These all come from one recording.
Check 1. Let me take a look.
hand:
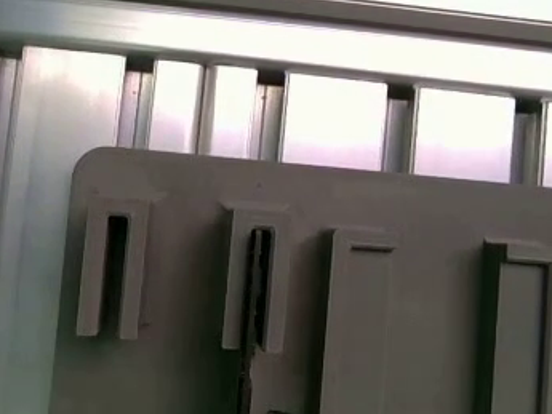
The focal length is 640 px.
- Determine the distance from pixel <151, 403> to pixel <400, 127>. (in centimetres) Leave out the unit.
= 11.1
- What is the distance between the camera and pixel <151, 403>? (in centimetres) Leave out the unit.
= 17.8
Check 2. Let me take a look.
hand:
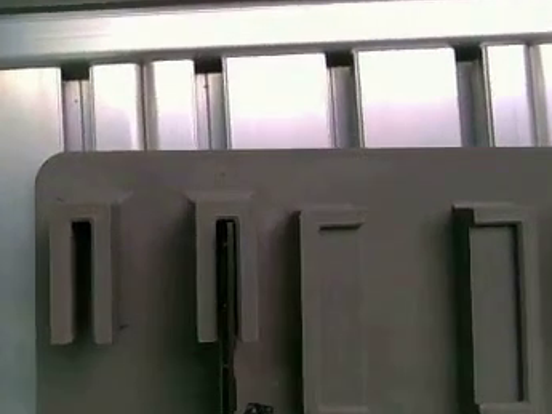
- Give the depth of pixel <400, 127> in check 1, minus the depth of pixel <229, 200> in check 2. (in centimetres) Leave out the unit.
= 2.8
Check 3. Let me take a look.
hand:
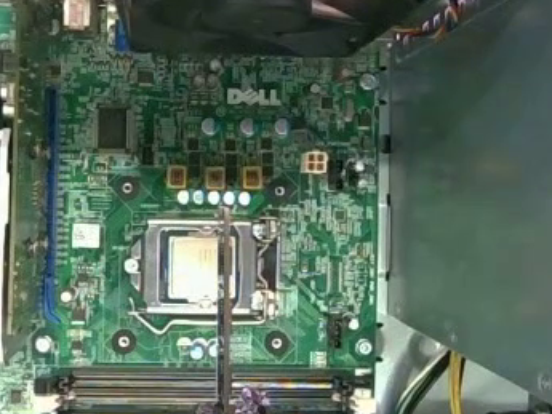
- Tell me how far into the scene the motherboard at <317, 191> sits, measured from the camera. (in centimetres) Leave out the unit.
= 32.1
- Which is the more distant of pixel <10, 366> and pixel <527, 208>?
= pixel <10, 366>
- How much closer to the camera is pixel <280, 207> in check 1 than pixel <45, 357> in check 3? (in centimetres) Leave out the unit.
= 11.5
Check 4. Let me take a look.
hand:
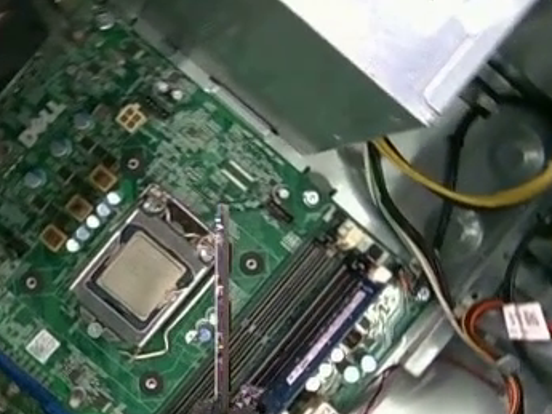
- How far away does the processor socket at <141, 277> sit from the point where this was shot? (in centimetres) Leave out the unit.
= 29.6
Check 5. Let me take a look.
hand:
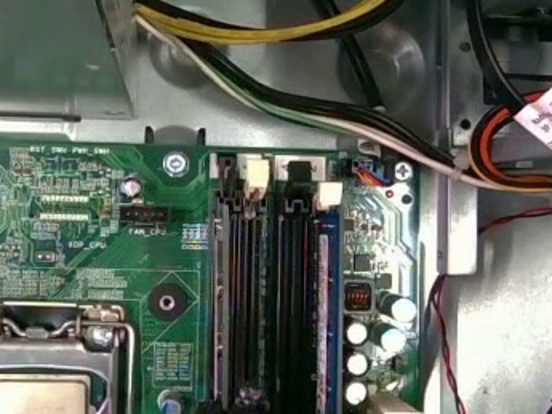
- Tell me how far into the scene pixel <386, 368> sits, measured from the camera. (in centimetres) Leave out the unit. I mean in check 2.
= 18.8
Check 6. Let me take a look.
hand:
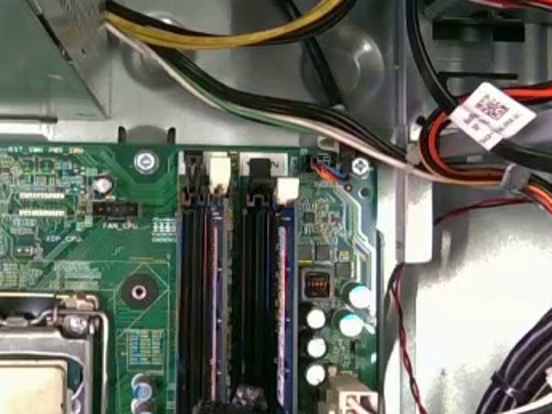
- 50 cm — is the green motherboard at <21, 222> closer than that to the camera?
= yes
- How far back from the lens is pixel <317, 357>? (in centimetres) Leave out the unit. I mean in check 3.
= 32.3
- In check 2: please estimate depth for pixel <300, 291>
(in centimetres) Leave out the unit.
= 18.4
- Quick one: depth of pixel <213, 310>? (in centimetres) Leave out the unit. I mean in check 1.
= 18.1
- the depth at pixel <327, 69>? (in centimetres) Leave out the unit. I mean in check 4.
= 19.1
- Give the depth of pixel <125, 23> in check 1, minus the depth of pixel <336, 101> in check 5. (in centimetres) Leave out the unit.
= -3.3
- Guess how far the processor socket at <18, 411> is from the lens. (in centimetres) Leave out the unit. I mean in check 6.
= 19.6
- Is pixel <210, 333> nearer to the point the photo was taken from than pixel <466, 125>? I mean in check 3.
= no
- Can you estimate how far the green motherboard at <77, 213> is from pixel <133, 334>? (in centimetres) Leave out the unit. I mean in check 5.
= 4.1
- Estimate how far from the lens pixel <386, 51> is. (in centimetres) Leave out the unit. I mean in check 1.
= 19.7
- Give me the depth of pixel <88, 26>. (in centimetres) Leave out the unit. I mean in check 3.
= 27.9
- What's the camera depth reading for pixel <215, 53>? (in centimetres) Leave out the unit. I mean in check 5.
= 19.0
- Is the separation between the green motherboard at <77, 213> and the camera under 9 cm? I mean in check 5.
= no
